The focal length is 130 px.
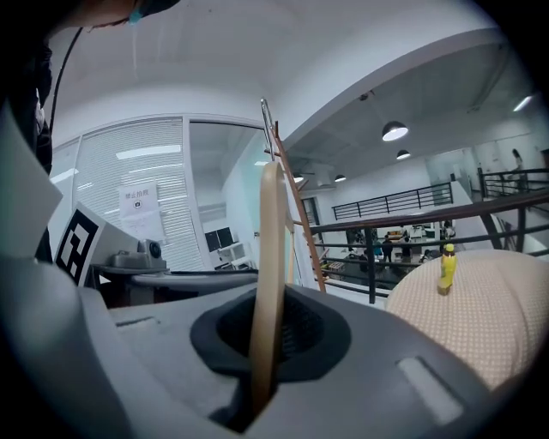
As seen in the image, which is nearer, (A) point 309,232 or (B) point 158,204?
(A) point 309,232

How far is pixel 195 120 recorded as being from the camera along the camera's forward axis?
3.350ft

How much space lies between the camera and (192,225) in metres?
0.962

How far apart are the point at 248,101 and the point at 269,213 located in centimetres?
207.6

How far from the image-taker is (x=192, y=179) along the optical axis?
98.4cm

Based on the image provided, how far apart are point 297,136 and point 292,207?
3.123 feet

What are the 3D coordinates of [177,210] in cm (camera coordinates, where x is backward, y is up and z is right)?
(-90.2, 5.9, -80.4)

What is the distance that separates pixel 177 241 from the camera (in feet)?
2.874

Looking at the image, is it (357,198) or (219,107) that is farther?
(357,198)

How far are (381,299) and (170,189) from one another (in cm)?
238.1

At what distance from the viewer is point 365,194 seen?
6.195m

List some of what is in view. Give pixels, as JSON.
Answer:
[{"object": "dark railing", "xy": [413, 219]}, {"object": "small yellow bottle", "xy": [447, 267]}, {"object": "hanger", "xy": [268, 256]}]

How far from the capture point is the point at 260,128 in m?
1.487

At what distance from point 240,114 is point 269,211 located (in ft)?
5.929

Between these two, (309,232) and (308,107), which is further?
(308,107)

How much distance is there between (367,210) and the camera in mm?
6463

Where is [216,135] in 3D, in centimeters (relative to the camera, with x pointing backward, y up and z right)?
(-126.2, 94.3, -69.2)

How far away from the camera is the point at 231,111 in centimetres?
123.9
